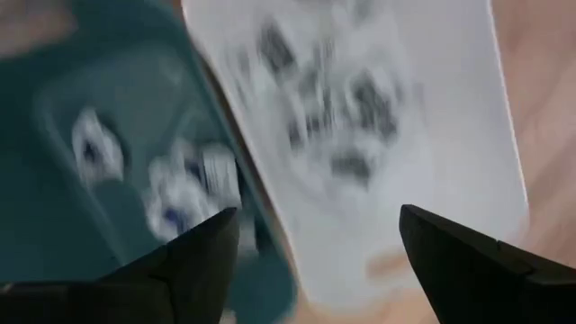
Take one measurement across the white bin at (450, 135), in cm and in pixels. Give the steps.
True size ≈ 20.9 cm
Edges: (252, 158), (508, 110)
Apparent size = √((508 − 252)² + (158 − 110)²) = 260 px
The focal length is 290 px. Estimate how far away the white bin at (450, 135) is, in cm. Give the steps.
Depth = focal length × true size ÷ apparent size = 290 × 20.9 ÷ 260 = 23.3 cm
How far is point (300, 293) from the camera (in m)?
0.255
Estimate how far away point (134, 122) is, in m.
0.204
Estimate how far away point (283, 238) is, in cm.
23.7
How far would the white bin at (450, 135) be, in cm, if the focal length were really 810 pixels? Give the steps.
Depth = focal length × true size ÷ apparent size = 810 × 20.9 ÷ 260 = 65.1 cm
